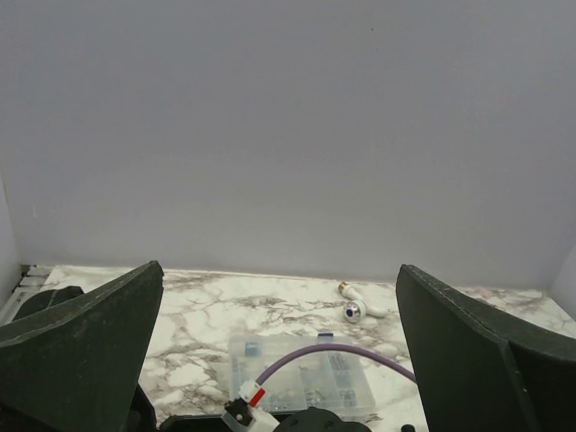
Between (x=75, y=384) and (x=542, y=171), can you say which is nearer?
(x=75, y=384)

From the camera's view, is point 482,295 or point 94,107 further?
point 482,295

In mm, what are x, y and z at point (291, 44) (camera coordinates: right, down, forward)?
(6, -268, 621)

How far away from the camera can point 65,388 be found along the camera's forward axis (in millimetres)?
89

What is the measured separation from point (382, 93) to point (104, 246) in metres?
0.582

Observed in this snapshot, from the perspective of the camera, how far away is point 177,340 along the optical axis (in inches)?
24.98

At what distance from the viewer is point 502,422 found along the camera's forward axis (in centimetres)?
7.3

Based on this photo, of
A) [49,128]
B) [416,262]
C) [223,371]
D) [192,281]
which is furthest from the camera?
[416,262]

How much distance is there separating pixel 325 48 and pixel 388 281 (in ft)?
1.670

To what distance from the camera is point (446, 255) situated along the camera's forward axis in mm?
863

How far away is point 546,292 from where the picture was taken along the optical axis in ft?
3.122

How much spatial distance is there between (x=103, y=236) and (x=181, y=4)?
42.8cm

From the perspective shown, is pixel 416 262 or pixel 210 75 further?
pixel 416 262

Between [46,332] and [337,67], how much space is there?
2.085 ft

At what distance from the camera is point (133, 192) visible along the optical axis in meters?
0.710

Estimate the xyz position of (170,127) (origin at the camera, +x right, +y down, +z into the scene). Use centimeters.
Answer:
(-19.5, -14.7, 66.1)

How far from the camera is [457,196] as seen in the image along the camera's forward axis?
0.792 m

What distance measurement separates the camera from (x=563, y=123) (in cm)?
74.0

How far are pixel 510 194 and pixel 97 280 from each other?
2.736 feet

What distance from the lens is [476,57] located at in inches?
26.04

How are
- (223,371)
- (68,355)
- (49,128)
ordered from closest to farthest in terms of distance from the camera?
(68,355)
(223,371)
(49,128)

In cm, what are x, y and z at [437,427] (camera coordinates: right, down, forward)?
(4.2, 5.9, 10.7)

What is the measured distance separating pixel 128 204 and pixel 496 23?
701 millimetres
